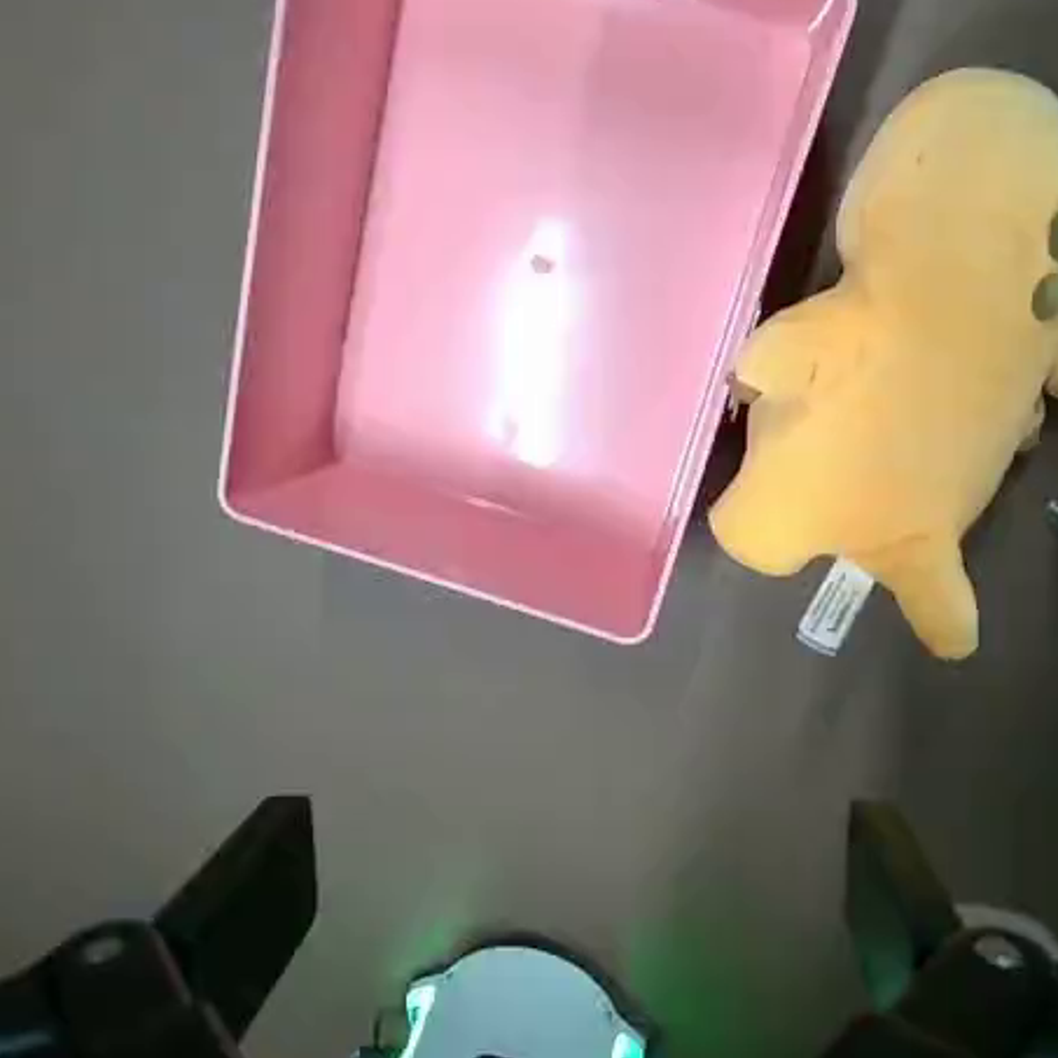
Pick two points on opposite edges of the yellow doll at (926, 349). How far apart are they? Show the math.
Physical span ~ 22.4 cm
Endpoints: (834, 554), (1046, 88)
Apparent span = sqrt((1046 - 834)**2 + (554 - 88)**2) = 512 px
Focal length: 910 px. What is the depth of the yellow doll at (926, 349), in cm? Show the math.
Distance from the camera = focal length * physical span / apparent span = 910 * 22.4 / 512 = 39.8 cm
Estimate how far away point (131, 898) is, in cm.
71.7
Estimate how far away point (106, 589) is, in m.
0.624
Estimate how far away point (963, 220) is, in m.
0.377
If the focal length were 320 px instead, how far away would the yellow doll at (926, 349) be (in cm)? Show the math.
Distance from the camera = focal length * physical span / apparent span = 320 * 22.4 / 512 = 14.0 cm
